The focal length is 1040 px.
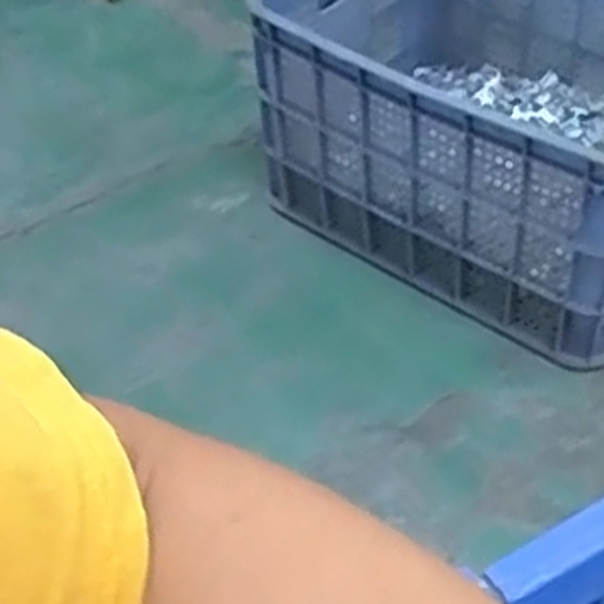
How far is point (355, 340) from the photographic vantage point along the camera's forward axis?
4.081 feet

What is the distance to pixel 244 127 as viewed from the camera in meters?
1.59

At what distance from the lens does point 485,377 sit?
1175mm

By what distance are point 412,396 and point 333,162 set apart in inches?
12.67

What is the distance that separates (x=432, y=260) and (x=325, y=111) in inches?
8.47

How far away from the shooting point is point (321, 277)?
1.32 meters

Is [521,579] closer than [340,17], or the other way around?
[521,579]

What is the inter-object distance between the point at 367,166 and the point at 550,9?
32.7 centimetres

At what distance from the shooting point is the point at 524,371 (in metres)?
1.19

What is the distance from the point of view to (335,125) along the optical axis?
4.093 ft

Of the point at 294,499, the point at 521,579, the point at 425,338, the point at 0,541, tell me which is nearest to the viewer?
the point at 0,541

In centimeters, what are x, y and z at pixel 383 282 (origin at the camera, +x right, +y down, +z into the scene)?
(10.2, -2.4, 131.0)

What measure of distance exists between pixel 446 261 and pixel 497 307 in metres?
0.09

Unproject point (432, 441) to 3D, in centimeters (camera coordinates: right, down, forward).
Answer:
(14.2, 15.1, 112.0)

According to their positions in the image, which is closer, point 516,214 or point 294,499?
point 294,499

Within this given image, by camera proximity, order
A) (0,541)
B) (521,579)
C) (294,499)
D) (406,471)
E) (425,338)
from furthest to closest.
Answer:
1. (425,338)
2. (406,471)
3. (521,579)
4. (294,499)
5. (0,541)

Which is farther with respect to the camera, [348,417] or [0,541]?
[348,417]

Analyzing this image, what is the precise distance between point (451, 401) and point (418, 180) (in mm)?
255

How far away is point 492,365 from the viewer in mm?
1193

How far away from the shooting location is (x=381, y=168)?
123.0 cm

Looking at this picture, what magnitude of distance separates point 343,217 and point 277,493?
1.06 meters

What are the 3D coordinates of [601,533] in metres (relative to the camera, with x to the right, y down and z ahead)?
(0.100, 0.077, 0.340)

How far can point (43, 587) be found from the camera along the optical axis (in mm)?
230
